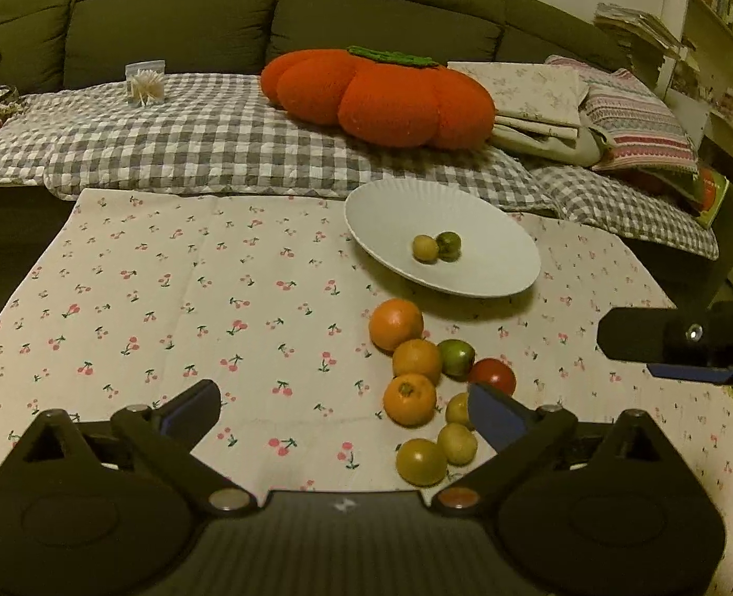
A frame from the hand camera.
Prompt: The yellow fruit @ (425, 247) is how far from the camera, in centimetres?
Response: 38.0

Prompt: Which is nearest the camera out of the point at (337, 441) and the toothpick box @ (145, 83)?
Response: point at (337, 441)

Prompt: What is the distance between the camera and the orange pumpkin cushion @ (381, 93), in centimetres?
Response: 42.8

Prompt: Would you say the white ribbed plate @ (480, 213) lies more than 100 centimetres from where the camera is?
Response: no

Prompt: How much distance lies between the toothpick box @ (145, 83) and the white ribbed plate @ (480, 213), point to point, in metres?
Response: 0.555

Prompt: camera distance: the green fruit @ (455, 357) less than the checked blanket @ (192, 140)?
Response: yes

